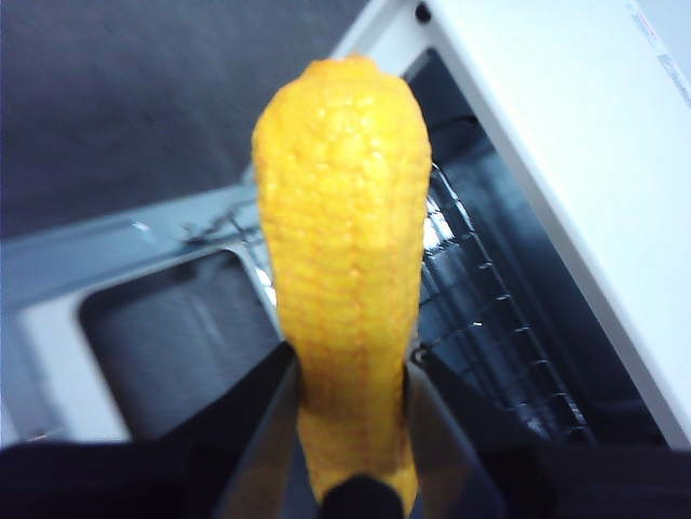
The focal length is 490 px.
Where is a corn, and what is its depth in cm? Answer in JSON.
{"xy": [340, 239], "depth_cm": 9.6}
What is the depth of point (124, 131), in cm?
31.2
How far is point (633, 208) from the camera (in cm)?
19.0
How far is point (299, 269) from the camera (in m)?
0.10
